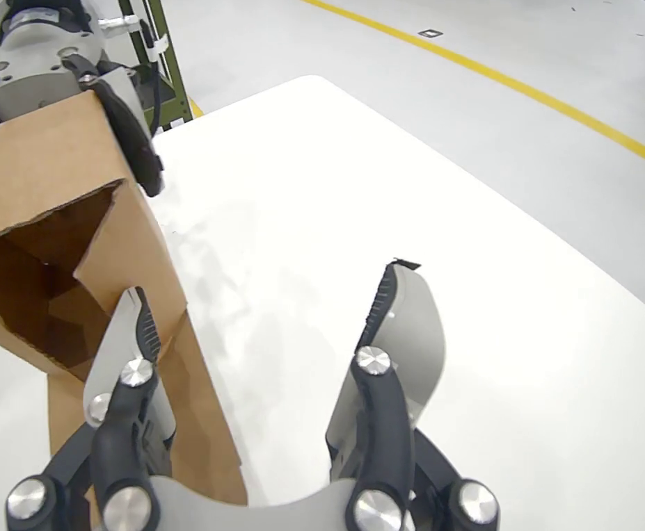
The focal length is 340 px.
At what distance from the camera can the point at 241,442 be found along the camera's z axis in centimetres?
25.4

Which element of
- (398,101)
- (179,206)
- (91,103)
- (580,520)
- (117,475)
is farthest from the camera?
(398,101)

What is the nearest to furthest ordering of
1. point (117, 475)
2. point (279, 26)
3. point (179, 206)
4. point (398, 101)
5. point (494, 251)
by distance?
1. point (117, 475)
2. point (494, 251)
3. point (179, 206)
4. point (398, 101)
5. point (279, 26)

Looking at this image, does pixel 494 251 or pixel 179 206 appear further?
pixel 179 206

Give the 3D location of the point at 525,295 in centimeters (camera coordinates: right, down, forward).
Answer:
(18.9, 2.9, 33.8)

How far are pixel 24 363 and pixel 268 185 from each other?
342 millimetres

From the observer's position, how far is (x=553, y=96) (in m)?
1.737

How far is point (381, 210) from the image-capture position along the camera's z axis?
0.404 metres

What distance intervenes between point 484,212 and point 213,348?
33.0 cm

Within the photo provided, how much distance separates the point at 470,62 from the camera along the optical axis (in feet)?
6.428

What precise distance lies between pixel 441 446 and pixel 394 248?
0.634 ft

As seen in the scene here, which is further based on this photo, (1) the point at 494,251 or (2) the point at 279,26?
(2) the point at 279,26

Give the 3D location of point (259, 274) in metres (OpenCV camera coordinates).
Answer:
(-0.071, 0.010, 0.351)

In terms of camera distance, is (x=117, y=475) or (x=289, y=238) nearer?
(x=117, y=475)

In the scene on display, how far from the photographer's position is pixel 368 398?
77 mm

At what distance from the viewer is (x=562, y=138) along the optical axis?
5.017ft

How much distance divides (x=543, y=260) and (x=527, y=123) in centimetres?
153.9

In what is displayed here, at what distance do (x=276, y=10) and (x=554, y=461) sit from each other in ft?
10.264

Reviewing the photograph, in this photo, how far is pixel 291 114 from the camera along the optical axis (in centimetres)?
52.4

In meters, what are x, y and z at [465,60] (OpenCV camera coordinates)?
(0.776, -1.130, 1.973)

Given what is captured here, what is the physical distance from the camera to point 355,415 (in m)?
0.079

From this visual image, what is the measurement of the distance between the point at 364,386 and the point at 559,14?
3.316 metres

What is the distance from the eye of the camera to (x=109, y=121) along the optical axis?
14.4 centimetres
